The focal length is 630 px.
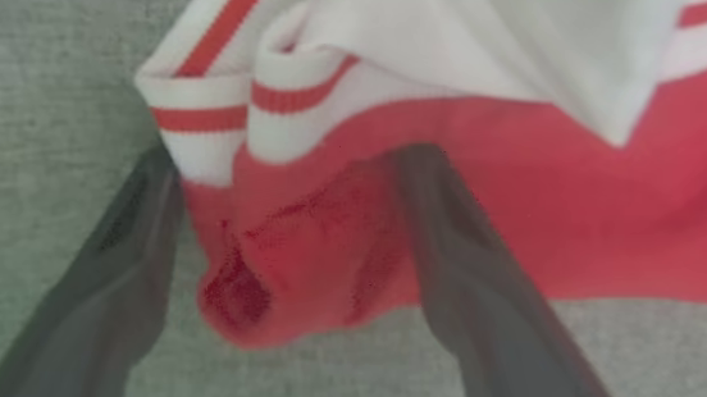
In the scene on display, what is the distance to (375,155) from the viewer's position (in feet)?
0.33

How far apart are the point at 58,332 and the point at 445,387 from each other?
79 millimetres

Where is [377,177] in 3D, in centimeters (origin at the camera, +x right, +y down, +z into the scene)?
(0.4, -0.4, 10.1)

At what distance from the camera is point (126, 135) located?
0.09m

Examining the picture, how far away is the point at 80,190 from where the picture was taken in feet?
0.29

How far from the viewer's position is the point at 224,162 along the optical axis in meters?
0.09

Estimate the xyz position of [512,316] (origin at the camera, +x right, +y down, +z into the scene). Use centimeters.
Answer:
(1.8, 1.3, 7.4)

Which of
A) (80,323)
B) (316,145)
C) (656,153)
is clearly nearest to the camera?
(80,323)

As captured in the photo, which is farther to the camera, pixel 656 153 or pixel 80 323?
pixel 656 153

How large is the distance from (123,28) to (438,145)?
0.05 m

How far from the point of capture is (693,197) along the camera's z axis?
0.405 feet

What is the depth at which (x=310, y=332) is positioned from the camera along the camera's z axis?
10.8 cm

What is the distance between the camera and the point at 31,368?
0.07 m

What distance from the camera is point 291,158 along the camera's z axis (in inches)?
3.64

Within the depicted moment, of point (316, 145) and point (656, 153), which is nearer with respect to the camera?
point (316, 145)

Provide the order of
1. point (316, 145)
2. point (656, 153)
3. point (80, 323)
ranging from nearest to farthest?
point (80, 323)
point (316, 145)
point (656, 153)

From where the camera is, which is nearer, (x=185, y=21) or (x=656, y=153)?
(x=185, y=21)

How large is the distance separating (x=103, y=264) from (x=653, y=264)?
0.331 feet

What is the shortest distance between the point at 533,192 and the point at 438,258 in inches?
1.47

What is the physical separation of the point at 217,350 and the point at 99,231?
1.36 inches

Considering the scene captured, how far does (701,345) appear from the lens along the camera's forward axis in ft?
0.47

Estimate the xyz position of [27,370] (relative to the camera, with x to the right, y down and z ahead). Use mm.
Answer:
(-33, 17, 64)
